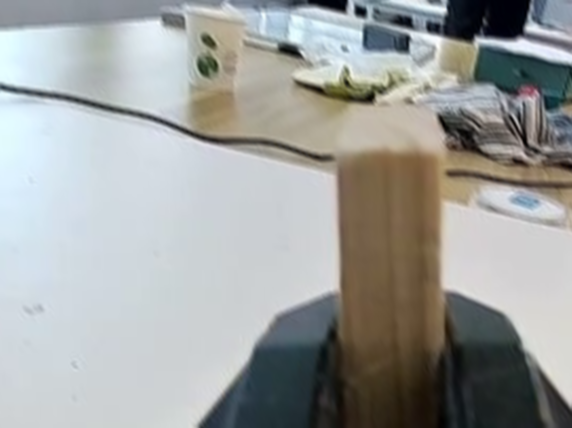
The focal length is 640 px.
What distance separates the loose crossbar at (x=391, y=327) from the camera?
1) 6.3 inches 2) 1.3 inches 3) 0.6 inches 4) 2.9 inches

4

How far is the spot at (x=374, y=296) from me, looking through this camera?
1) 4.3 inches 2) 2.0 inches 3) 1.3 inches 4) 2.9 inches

4

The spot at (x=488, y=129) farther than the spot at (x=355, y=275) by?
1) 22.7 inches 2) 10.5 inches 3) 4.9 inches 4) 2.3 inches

1

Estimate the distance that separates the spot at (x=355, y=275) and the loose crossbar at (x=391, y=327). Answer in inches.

0.3 inches

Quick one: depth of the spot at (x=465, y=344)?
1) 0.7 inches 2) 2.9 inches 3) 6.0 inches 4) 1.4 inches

2

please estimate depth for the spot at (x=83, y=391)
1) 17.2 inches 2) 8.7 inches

2

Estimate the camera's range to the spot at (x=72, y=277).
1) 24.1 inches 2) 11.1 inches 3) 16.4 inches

2

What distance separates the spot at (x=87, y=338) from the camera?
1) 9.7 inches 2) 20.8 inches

1

